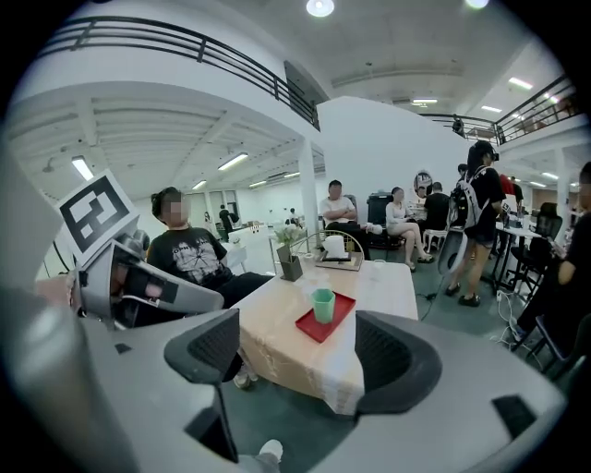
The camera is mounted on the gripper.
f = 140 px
> How far off is the surface at (338, 194) from whoever took this picture (centimeters)?
200cm from the camera.
> What's the distance from my viewpoint to the surface at (265, 136) (centimeters)?
251cm or so.
> Find the distance between the surface at (320, 144) and the camera. Use centimeters.
I'd estimate 304cm.
> Not the pixel distance, the real one: how far is the surface at (265, 136) from the surface at (384, 279) (centimeters)?
Close to 325cm.
